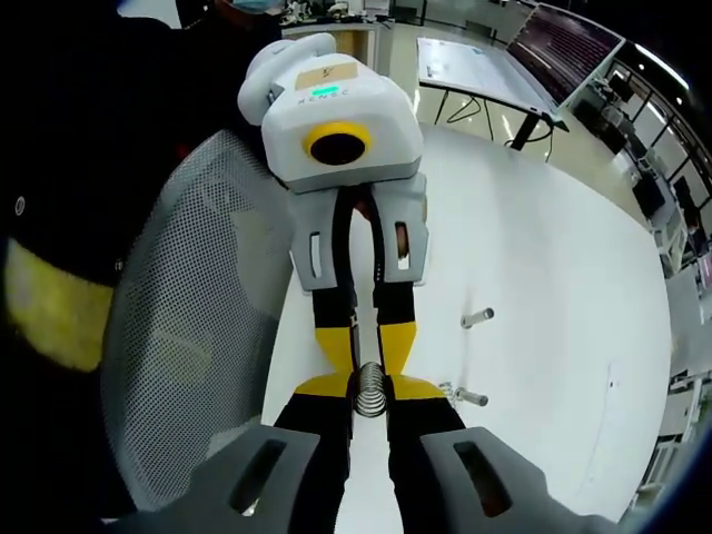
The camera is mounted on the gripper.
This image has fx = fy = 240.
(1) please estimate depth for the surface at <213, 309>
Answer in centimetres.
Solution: 20.5cm
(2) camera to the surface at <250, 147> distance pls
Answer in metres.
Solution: 0.207m
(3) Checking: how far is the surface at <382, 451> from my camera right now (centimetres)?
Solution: 21.0cm
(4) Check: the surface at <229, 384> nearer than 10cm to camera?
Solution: no
